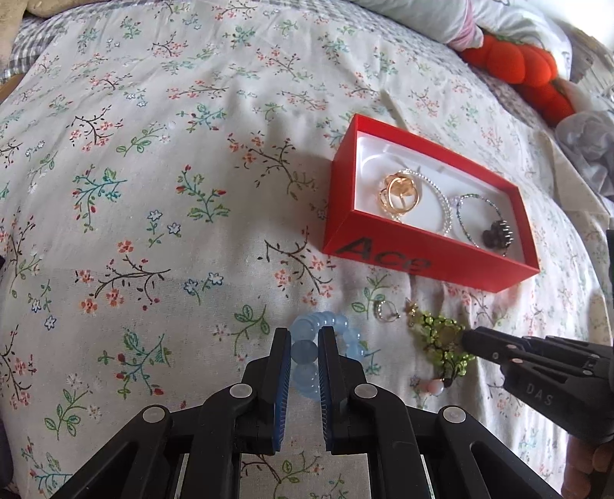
which is nearer, the surface at (452, 455) or the surface at (246, 326) The surface at (452, 455)
Which one is less deep in the scene, the surface at (346, 149) or the surface at (193, 309)? The surface at (193, 309)
Which lies at a shorter distance from the camera: the surface at (436, 310) or the surface at (121, 408)? The surface at (121, 408)
